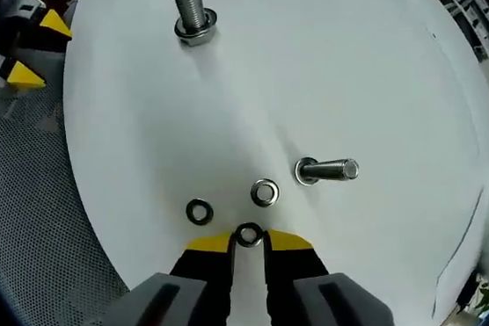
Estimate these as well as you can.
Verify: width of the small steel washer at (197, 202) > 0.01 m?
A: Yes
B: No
A
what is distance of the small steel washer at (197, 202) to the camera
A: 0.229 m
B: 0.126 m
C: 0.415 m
B
